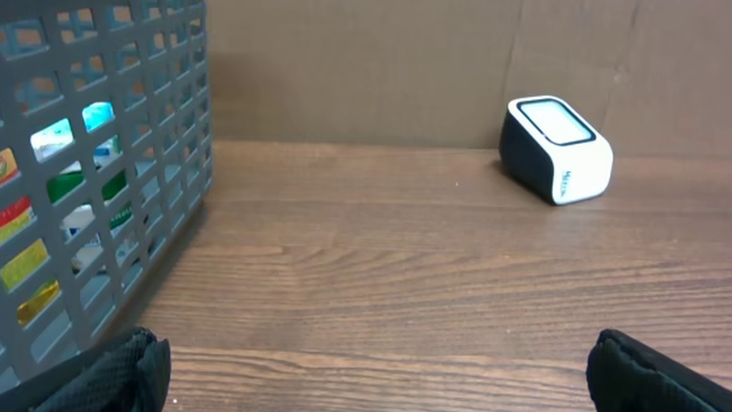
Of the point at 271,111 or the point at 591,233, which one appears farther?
the point at 271,111

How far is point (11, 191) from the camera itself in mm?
175

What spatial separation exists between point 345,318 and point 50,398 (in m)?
0.273

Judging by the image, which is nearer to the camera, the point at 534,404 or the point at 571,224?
the point at 534,404

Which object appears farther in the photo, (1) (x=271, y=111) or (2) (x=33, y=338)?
(1) (x=271, y=111)

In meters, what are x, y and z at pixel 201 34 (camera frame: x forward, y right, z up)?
(0.352, -0.138, 0.143)

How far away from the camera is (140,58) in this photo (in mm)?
264

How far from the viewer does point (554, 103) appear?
521 mm

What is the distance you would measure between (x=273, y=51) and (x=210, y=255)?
1.030ft

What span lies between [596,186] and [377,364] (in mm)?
350

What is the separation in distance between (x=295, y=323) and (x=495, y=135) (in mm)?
424

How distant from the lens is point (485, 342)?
0.312 metres

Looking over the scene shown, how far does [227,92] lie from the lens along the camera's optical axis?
0.603m

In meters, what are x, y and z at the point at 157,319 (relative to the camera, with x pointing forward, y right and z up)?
(0.323, -0.159, -0.087)

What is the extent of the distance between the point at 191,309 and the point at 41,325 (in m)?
0.136

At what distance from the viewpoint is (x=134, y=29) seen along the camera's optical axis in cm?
25.3

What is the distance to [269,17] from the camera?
1.812 feet

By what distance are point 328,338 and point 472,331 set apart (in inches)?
4.24

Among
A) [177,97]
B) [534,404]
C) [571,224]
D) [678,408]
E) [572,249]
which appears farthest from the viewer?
[571,224]

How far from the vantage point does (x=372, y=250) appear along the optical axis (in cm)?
40.4

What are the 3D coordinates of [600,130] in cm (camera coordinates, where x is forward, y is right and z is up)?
(60.2, 33.3, 10.8)

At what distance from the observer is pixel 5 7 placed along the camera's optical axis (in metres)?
0.165

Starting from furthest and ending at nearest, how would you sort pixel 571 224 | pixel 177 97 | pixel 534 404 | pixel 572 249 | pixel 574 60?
pixel 574 60 > pixel 571 224 > pixel 572 249 > pixel 177 97 > pixel 534 404
